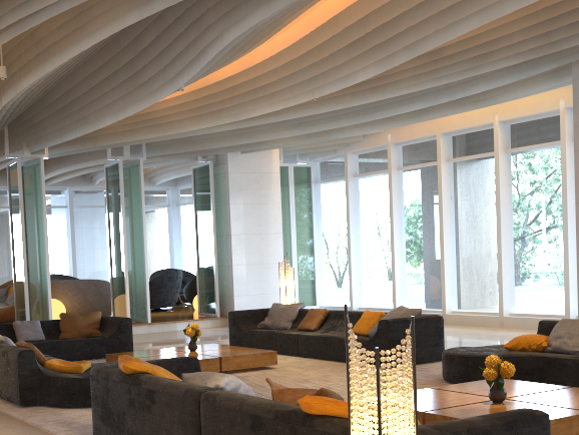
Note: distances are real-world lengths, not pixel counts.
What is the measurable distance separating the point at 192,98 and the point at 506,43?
201 inches

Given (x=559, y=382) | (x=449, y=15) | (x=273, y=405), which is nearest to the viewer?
(x=273, y=405)

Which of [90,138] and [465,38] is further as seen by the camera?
[90,138]

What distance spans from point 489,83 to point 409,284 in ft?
20.0

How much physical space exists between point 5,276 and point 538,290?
1410cm

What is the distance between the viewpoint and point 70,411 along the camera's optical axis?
8.14 metres

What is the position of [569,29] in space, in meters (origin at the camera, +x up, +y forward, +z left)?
(1.97, 9.83, -2.95)

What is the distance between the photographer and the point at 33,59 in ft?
32.6

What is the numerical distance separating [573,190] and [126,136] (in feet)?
24.4

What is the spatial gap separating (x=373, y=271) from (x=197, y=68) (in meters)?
9.21

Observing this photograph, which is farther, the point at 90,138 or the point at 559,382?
the point at 90,138

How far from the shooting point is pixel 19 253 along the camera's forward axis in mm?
16234

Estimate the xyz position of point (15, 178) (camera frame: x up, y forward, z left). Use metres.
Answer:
(0.72, 16.28, 5.05)

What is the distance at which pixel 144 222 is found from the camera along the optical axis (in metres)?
17.3

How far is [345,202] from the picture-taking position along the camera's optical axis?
19.3 meters

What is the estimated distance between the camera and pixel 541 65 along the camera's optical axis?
11337 millimetres

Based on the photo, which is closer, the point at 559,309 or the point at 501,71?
the point at 501,71

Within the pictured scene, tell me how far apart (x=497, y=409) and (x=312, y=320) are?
6.37 m

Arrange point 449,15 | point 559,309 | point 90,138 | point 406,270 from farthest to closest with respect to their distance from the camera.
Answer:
point 406,270
point 90,138
point 559,309
point 449,15

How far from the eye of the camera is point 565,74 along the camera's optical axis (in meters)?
12.1

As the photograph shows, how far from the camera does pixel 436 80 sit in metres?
11.9

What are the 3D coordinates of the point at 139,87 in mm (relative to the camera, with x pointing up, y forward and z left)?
(1726, 12009, 2007)

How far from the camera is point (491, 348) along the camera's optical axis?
944 cm
